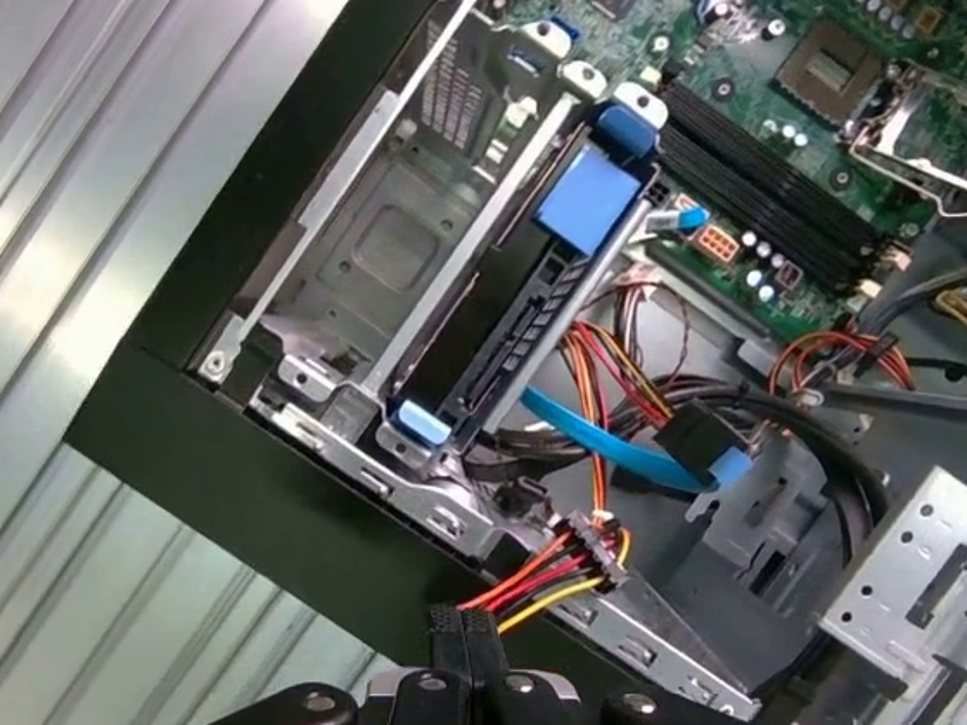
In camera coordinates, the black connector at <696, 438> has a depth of 15.5 centimeters.
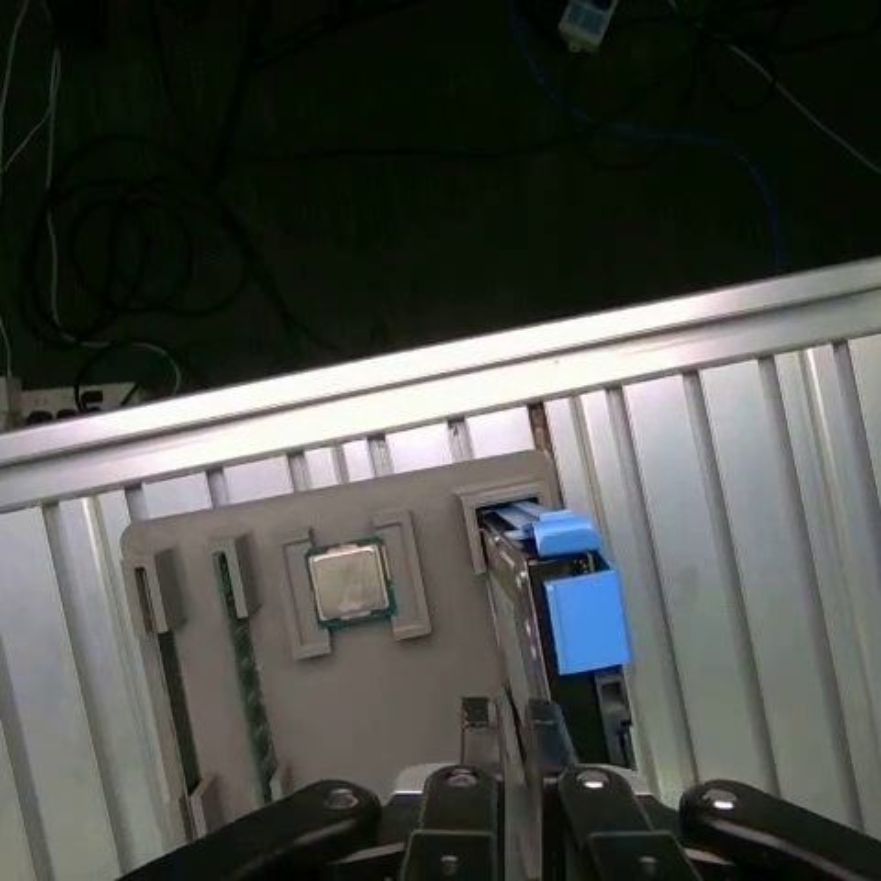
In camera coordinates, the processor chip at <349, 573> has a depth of 33.3 centimeters.
